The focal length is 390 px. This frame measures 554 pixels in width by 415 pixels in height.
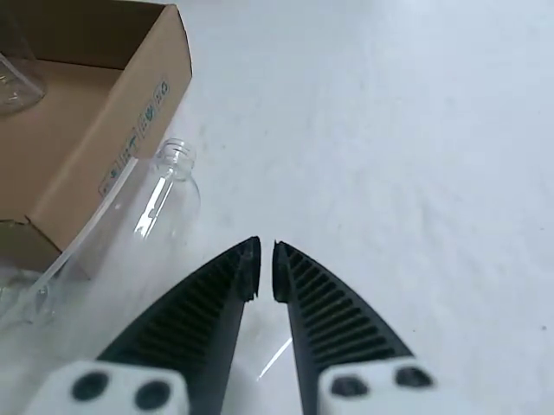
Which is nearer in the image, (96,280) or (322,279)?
(322,279)

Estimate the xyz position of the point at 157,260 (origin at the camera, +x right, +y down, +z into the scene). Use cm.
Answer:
(-6.0, 2.5, 18.4)

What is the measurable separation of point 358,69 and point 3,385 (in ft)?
0.843

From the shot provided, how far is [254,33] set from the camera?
28.8 cm

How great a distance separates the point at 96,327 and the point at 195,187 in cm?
8.1

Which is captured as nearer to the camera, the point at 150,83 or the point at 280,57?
the point at 150,83

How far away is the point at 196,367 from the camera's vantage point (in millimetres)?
84

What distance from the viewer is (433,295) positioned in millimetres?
175

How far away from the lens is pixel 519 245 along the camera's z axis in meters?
0.191

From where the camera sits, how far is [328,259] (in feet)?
0.602

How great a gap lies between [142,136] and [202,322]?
5.22 inches

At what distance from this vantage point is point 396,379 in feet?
0.254

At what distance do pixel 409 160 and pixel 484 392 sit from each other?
4.78 inches

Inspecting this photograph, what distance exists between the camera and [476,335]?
0.165 meters

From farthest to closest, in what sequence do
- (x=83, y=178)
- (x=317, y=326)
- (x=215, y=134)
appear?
(x=215, y=134)
(x=83, y=178)
(x=317, y=326)

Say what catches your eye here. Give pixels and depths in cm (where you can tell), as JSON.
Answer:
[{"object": "white counter", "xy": [415, 130], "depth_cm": 23.6}, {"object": "clear uncapped bottle", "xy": [172, 186]}, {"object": "brown cardboard box", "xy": [131, 130], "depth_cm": 18.9}]

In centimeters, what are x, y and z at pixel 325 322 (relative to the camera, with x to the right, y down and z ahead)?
(1.0, 2.9, 9.8)

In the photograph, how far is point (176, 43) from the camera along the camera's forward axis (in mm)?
222
